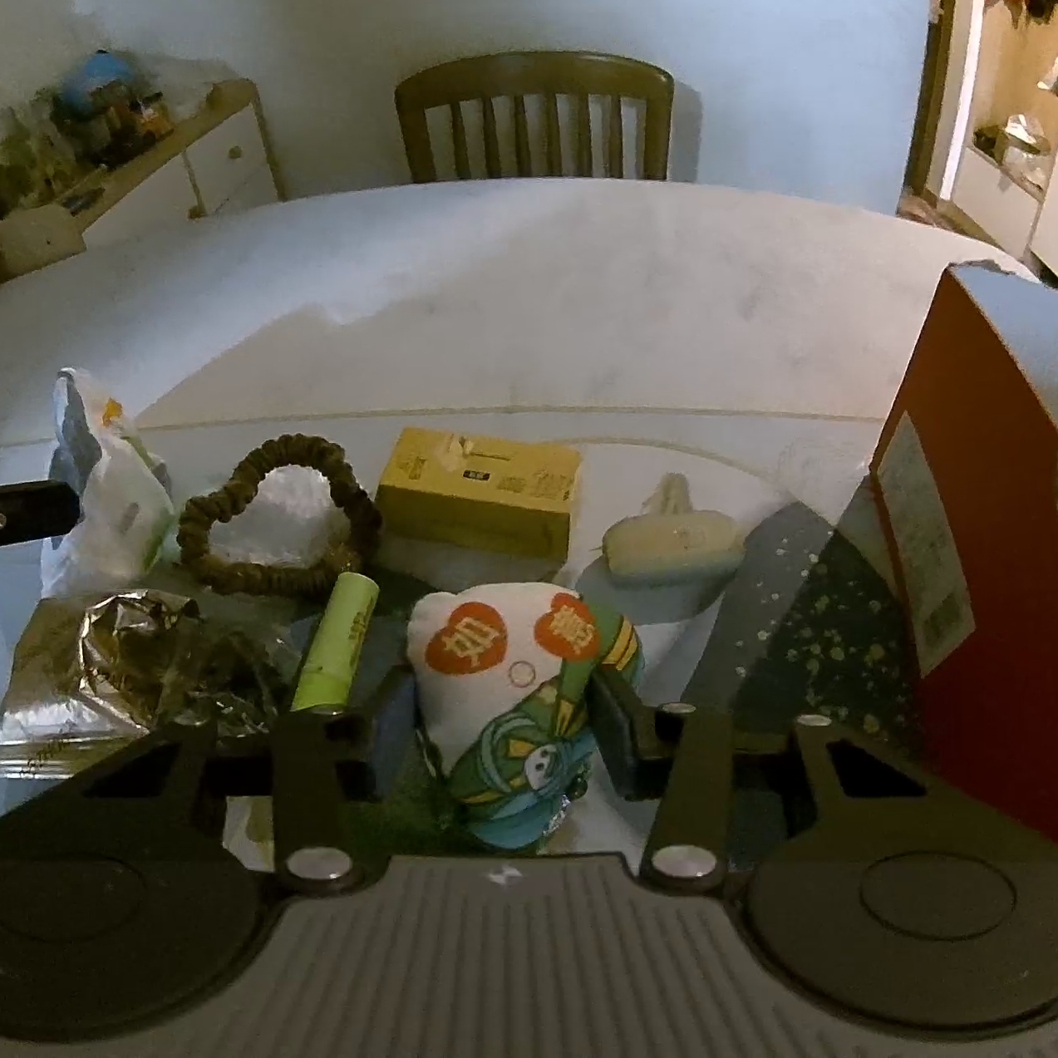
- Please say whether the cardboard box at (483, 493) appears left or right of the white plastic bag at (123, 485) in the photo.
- Right
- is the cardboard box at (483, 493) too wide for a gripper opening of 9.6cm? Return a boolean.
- False
